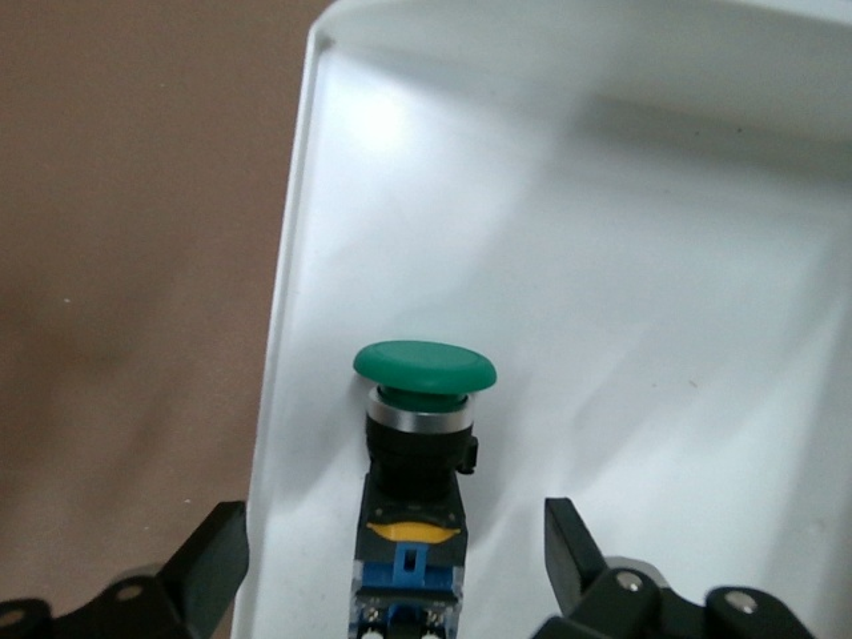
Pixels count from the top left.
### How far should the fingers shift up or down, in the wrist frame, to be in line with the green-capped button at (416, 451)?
0.5 inches up

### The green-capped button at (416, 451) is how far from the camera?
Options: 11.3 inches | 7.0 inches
7.0 inches

